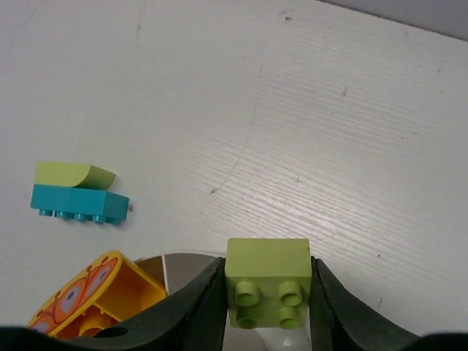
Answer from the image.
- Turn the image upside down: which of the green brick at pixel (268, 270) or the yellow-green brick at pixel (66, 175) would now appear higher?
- the green brick
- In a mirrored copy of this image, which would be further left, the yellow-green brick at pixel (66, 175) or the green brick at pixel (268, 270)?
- the green brick
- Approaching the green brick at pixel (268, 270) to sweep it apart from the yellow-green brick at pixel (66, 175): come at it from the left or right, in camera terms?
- left
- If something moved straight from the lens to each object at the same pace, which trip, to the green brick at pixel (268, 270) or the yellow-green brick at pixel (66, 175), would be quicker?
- the green brick
